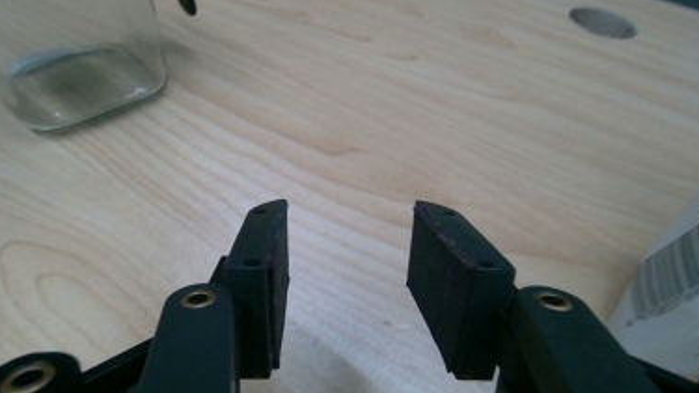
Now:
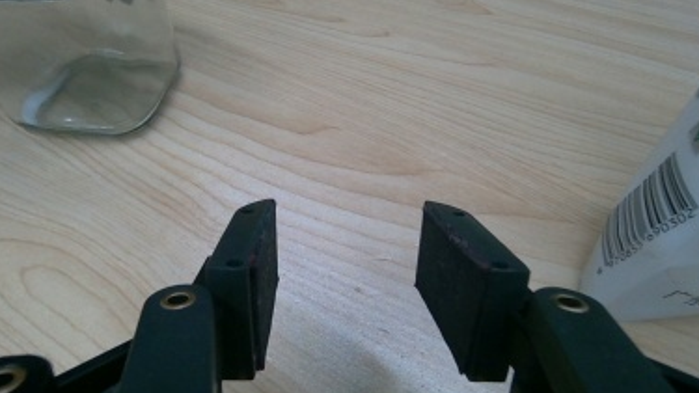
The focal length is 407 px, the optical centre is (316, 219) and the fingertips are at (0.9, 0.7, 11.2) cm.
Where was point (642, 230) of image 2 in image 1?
[678, 288]
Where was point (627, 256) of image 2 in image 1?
[661, 312]
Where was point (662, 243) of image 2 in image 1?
out of view
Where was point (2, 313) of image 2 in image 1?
[16, 323]
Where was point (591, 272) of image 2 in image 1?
[619, 323]
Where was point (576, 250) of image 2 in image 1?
[602, 297]
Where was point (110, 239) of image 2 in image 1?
[131, 250]
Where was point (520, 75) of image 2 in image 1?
[544, 112]
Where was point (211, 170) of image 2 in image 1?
[237, 185]
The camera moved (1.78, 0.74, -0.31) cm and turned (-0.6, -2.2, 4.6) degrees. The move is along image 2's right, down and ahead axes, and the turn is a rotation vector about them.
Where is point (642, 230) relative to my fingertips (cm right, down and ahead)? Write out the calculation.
In image 1: (678, 288)
Lens distortion: small
With the camera's turn undone = (678, 288) rotated by (0.6, 2.2, -4.6) degrees = (711, 255)
Parallax in x = 711 - 642 = 69 px
Pixels from centre = 711 - 316 = 395 px
Depth = (focal length * move right - pixels from centre * move ahead) / parallax = (407 * 1.78 - 395 * (-0.31)) / 69 = (724.46 - (-122.45)) / 69 = 846.91 / 69 = 12.3 cm
Right of the camera ≈ 10.0 cm
Down from the camera ≈ 0.3 cm
Offset = (right, down, depth) - fingertips = (10.0, 0.3, 12.3) - (0.9, 0.7, 11.2) = (9.1, -0.4, 1.1) cm
Between the fingers? no
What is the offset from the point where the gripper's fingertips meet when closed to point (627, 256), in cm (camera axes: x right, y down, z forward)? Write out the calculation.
In image 1: (661, 312)
Lens distortion: small
With the camera's turn undone = (661, 312) rotated by (0.6, 2.2, -4.6) degrees = (695, 281)
Parallax in x = 695 - 627 = 68 px
Pixels from centre = 695 - 316 = 379 px
Depth = (focal length * move right - pixels from centre * move ahead) / parallax = (407 * 1.78 - 379 * (-0.31)) / 68 = (724.46 - (-117.49)) / 68 = 841.95 / 68 = 12.4 cm
Right of the camera = (x - centre x) * depth / focal length = (627 - 316) * 12.4 / 407 = 9.5 cm
Down from the camera = (y - centre y) * depth / focal length = (256 - 219) * 12.4 / 407 = 1.1 cm
Offset = (right, down, depth) - fingertips = (9.5, 1.1, 12.4) - (0.9, 0.7, 11.2) = (8.6, 0.4, 1.2) cm
Between the fingers? no
